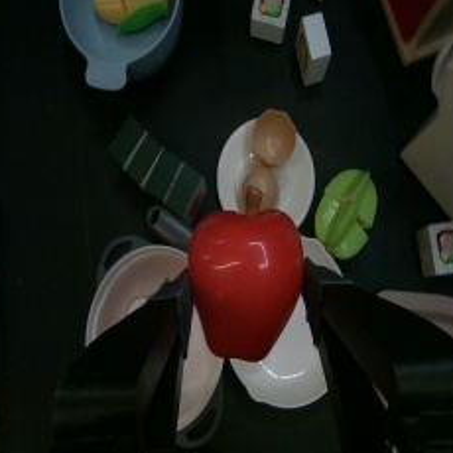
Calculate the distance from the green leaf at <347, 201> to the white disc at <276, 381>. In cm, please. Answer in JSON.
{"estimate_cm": 14.7}
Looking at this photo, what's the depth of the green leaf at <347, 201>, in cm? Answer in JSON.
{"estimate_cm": 30.4}
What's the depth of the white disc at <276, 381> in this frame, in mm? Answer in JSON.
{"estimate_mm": 284}
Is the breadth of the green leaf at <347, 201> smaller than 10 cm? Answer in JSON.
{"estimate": true}
